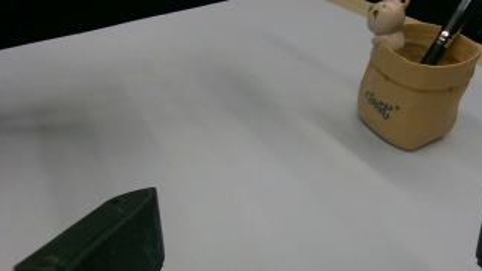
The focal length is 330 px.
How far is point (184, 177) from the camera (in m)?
0.257
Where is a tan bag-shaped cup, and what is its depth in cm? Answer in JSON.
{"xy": [409, 93], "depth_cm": 23.7}
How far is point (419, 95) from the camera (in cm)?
23.5
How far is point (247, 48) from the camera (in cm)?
41.7
